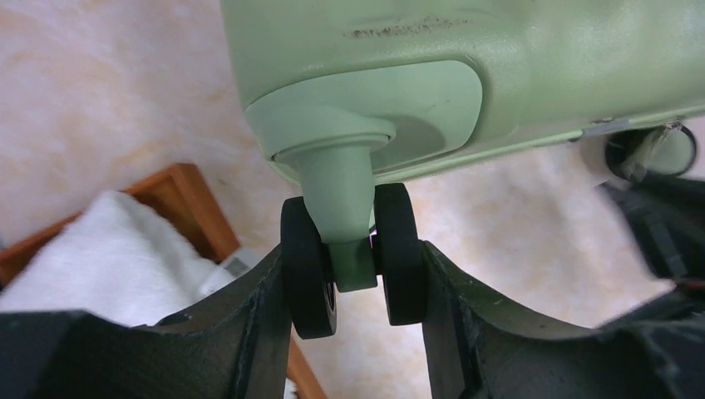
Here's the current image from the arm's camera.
Q: Tell me how long the black wheel at (307, 270) is, end to end. Tell me briefly.
A: Maybe 5 cm.
Q: Estimate how far the black wheel at (307, 270) lies from the caster at (642, 155) in the physical scene. Tell me briefly.
A: Somewhere around 38 cm.
Q: Tell me the distance from the viewpoint to the caster at (642, 155). Answer in a sentence.
A: It's roughly 35 cm from the lens.
